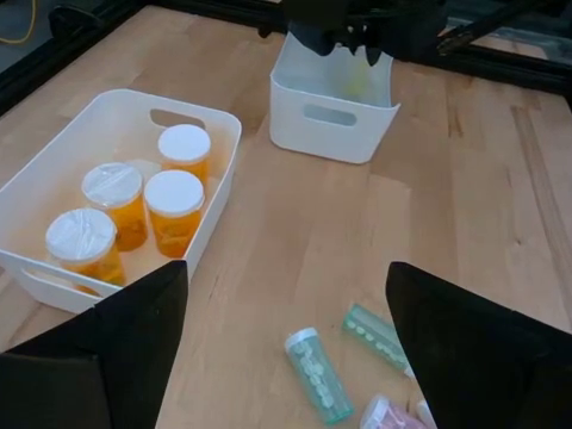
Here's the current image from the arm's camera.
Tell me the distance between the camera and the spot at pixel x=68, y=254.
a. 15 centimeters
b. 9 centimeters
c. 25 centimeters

c

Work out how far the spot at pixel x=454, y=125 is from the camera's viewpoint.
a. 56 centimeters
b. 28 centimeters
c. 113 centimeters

a

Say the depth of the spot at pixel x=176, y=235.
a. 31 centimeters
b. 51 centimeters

a

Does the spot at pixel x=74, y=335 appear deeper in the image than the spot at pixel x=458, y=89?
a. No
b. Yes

a

